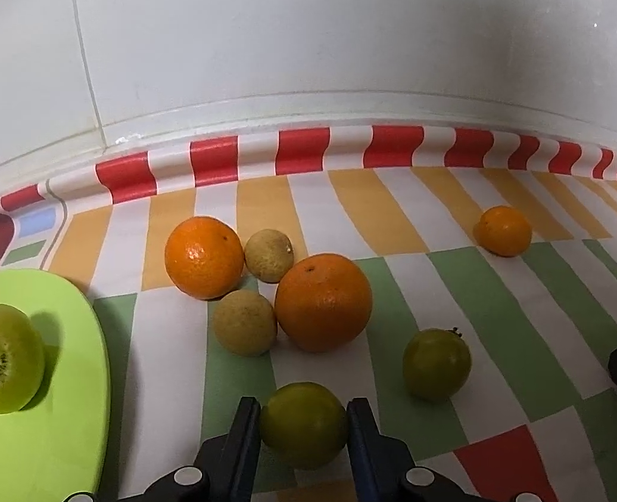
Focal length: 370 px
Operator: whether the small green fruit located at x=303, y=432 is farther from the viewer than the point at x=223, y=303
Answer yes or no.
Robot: No.
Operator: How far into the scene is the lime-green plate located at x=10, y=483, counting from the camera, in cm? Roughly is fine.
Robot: 9 cm.
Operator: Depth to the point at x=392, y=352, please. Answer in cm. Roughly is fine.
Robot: 16 cm.
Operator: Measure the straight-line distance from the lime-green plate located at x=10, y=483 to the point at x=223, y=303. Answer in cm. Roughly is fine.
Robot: 13 cm.
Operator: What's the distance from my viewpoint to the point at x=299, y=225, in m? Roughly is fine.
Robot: 0.23 m.
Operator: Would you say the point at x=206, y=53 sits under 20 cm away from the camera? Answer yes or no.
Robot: No.
